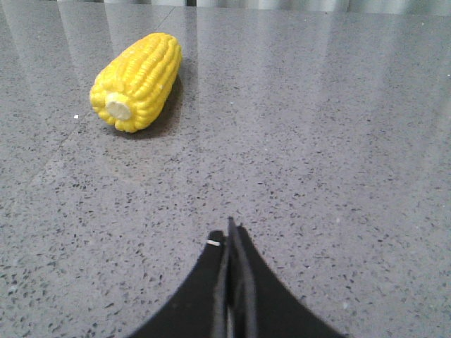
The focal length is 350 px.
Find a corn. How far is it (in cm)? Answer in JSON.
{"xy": [130, 91], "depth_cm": 24.3}
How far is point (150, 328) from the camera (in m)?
0.06
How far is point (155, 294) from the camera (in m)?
0.16
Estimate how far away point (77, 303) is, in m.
0.15
